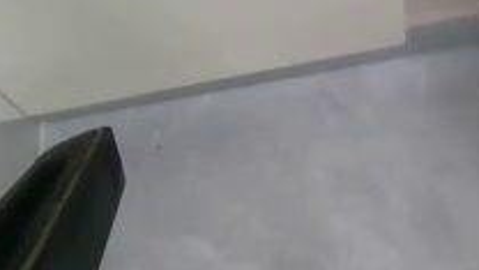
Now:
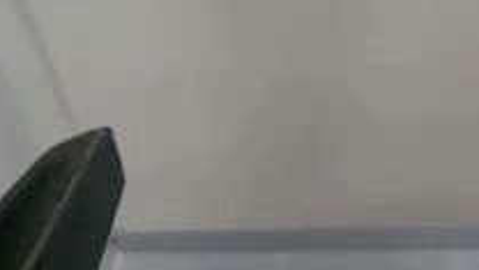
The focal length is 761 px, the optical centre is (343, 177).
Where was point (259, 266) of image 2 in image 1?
[179, 115]
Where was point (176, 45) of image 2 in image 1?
out of view
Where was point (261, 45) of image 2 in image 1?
out of view
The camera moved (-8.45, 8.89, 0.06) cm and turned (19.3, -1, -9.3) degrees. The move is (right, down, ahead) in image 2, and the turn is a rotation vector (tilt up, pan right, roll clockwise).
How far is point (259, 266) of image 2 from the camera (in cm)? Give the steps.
In image 1: (179, 115)
Lens distortion: small
Without the rotation = (179, 115) rotated by (-19.3, 1, 9.3) degrees = (180, 349)
Disparity in y = 349 - 266 = 83 px
Pixels from centre = 349 - 177 = 172 px
Depth = (focal length · move down - pixels from centre · move ahead) / disparity = (761 · 8.89 - 172 · 0.06) / 83 = (6765.29 - 10.32) / 83 = 6754.97 / 83 = 81.4 cm
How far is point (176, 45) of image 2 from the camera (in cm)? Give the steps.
In image 1: out of view, so can't triangulate
Estimated depth ≈ 55.7 cm
